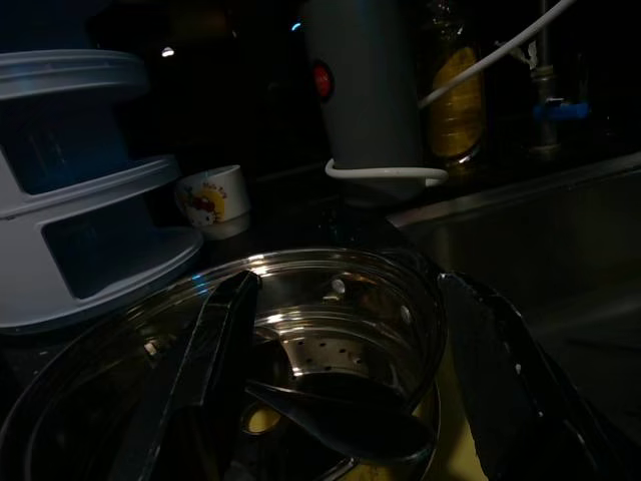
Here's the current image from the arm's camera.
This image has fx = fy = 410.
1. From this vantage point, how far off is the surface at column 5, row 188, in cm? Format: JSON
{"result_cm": 32.9}
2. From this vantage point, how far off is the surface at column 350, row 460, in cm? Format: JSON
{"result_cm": 11.5}
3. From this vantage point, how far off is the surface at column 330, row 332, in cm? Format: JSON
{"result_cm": 23.4}
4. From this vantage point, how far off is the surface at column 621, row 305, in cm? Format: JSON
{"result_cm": 54.2}
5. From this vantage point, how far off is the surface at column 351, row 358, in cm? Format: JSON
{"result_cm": 22.1}
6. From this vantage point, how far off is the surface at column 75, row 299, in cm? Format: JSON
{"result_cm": 36.6}
